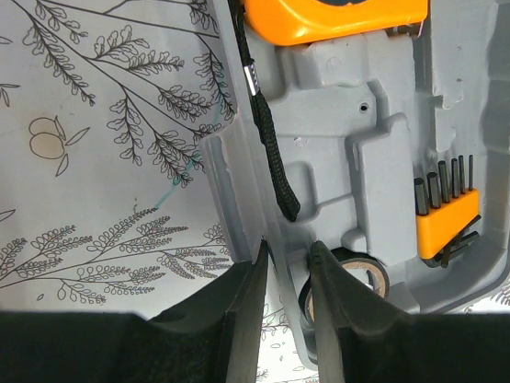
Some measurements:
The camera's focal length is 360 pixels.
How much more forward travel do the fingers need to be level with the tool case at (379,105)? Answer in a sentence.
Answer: For the fingertips to be even with the tool case, the arm must advance 3.1 cm.
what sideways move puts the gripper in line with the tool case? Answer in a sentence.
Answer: I need to move sideways to line up with the tool case, and the move is 3.5 cm to the right.
